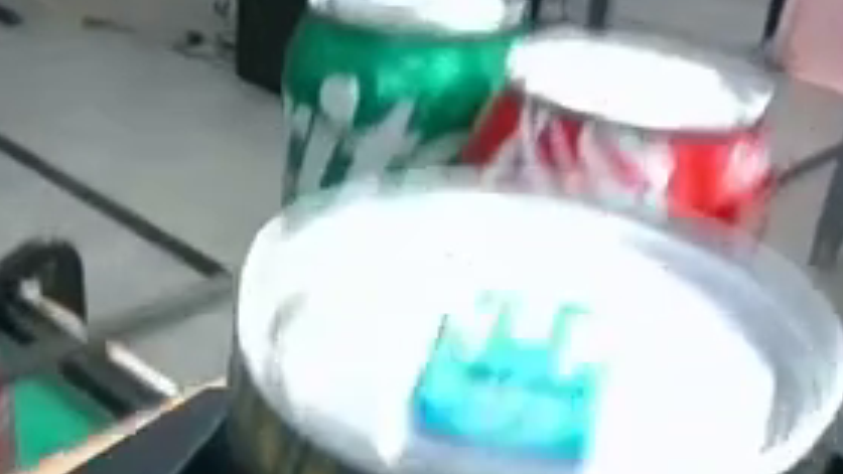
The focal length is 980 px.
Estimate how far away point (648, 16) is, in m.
4.670
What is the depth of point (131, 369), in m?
0.541
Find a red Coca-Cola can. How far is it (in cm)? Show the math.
Pixel: (623, 116)
Edge pixels: (500, 94), (769, 151)
Span in the image = √((769 − 500)² + (151 − 94)²) = 275 px
Actual span ≈ 5.4 cm
Depth = focal length × actual span ÷ span in the image = 980 × 5.4 ÷ 275 = 19.2 cm
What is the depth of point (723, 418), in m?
0.077
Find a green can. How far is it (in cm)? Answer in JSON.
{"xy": [409, 31], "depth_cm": 22.8}
